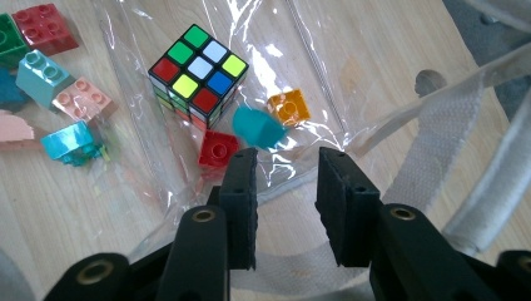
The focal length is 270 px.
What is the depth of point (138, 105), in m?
0.249
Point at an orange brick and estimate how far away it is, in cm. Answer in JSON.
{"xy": [288, 107], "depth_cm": 26.4}
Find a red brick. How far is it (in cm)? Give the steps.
Position in the image: (217, 151)
Endpoints: (214, 168), (224, 133)
Apparent size = √((224 - 214)² + (168 - 133)²) = 36 px
Physical size ≈ 3.2 cm
Distance = focal length × physical size / apparent size = 270 × 3.2 / 36 = 24.0 cm
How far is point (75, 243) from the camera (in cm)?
21.9
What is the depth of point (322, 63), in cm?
30.2
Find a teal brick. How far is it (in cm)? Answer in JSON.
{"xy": [258, 128], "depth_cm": 24.4}
